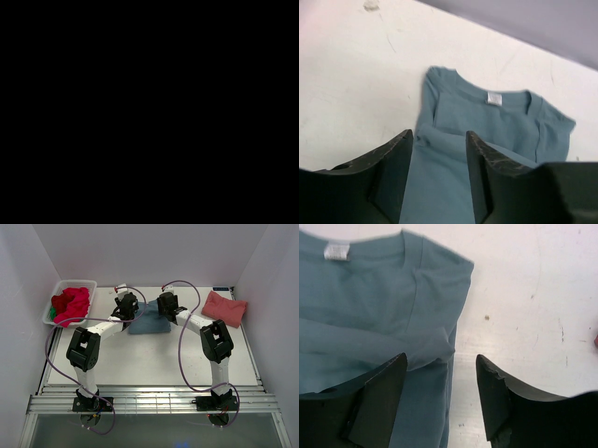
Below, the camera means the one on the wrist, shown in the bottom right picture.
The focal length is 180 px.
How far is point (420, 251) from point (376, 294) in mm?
79

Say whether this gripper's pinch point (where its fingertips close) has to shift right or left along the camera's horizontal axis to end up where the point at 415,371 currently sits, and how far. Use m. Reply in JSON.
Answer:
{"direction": "left", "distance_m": 0.030}

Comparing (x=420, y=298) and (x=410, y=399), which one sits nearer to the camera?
(x=410, y=399)

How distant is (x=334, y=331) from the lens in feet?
0.62

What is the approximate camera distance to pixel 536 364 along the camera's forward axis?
24.6 centimetres

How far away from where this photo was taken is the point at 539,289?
258 millimetres

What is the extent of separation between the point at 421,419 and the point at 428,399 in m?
0.02

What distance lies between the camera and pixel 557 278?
26.3cm

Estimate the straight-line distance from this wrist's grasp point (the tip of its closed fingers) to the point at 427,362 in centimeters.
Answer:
5.4

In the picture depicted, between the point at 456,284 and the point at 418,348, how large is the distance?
0.320 ft

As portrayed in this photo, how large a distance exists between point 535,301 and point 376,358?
0.22 m

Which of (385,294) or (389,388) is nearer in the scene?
(389,388)

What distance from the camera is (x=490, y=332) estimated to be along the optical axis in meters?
0.24

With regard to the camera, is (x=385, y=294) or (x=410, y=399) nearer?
(x=410, y=399)

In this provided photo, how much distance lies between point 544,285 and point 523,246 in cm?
6.4

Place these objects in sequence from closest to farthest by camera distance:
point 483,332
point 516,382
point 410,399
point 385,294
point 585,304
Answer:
1. point 516,382
2. point 410,399
3. point 385,294
4. point 483,332
5. point 585,304

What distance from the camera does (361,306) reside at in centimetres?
21.4

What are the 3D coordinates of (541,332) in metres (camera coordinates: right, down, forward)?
(0.129, -0.008, 0.252)

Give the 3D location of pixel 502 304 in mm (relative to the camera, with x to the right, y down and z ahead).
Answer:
(73, -47, 248)

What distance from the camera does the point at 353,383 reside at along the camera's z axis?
8.7cm

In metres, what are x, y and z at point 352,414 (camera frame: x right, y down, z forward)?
(-0.036, 0.029, 0.068)

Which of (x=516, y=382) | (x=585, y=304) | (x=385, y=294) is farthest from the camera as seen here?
(x=585, y=304)

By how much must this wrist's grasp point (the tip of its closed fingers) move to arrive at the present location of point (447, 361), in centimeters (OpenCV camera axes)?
(0.5, 0.9, 5.8)

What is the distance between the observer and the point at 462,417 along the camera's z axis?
22.8 cm

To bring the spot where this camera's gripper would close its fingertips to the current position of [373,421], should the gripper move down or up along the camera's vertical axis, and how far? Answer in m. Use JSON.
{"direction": "down", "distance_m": 0.024}

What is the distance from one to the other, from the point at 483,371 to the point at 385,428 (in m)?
0.07

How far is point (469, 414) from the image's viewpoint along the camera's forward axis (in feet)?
0.75
